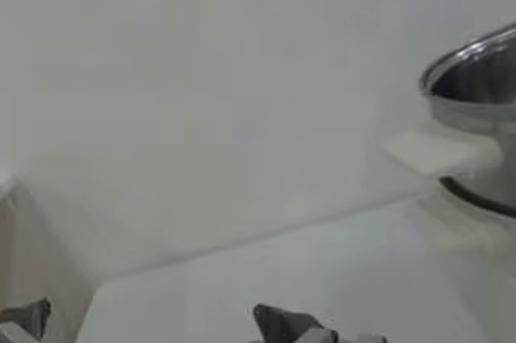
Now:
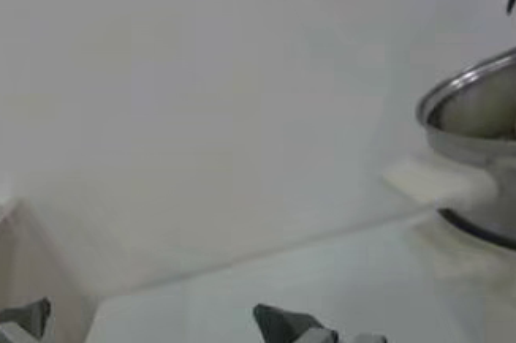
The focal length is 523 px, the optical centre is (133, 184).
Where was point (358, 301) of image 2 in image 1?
[358, 280]
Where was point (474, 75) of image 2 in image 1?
[480, 46]
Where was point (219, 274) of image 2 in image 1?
[218, 255]
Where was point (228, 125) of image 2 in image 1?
[228, 104]
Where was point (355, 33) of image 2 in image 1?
[358, 9]
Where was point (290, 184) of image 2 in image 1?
[291, 164]
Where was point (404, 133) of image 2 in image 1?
[407, 112]
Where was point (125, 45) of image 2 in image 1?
[124, 22]
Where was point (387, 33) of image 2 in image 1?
[390, 9]
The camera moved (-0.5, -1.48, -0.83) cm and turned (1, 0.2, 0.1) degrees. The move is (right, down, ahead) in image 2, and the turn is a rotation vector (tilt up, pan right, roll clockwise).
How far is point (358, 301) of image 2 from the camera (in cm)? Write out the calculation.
In image 1: (358, 280)
Lens distortion: small
With the camera's turn undone = (358, 280) rotated by (-1, -0.2, -0.1) degrees = (357, 289)
Disparity in y = 289 - 301 = -12 px
Pixels from centre = 289 - 184 = 105 px
Depth = (focal length × move down - pixels from centre × move ahead) / disparity = (523 × (-1.48) - 105 × (-0.83)) / (-12) = (-774.04 - (-87.15)) / (-12) = -686.89 / (-12) = 57.2 cm
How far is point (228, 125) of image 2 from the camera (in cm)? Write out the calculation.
In image 1: (228, 104)
Lens distortion: small
With the camera's turn undone = (228, 104) rotated by (-1, -0.2, -0.1) degrees = (226, 113)
Disparity in y = 113 - 125 = -12 px
Pixels from centre = 113 - 184 = -71 px
Depth = (focal length × move down - pixels from centre × move ahead) / disparity = (523 × (-1.48) - (-71) × (-0.83)) / (-12) = (-774.04 - 58.93) / (-12) = -832.97 / (-12) = 69.4 cm
